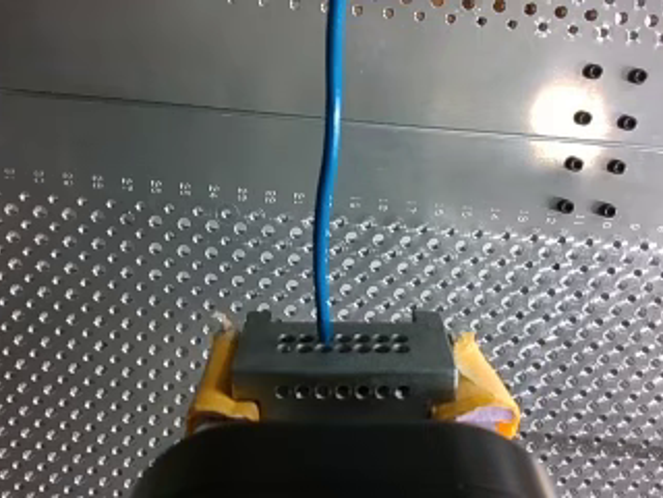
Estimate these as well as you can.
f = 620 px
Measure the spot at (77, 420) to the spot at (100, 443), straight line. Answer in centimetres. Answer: 2.6cm
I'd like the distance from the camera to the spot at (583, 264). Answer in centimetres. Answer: 45.5cm
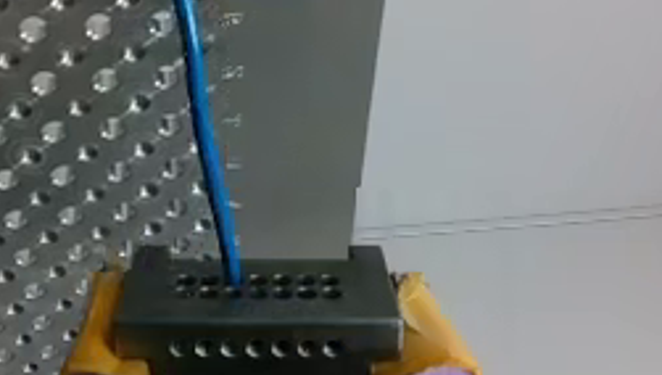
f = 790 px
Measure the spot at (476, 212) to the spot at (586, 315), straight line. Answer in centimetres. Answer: 23.5cm
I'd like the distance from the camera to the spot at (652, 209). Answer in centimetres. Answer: 139.3cm
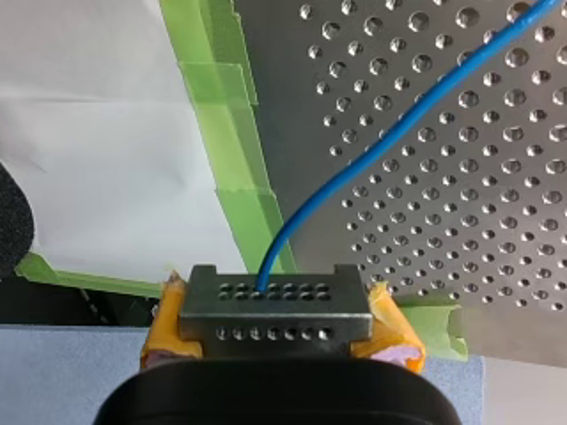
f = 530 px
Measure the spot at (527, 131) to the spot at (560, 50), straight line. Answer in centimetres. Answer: 4.3cm
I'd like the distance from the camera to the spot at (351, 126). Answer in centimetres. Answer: 29.2cm
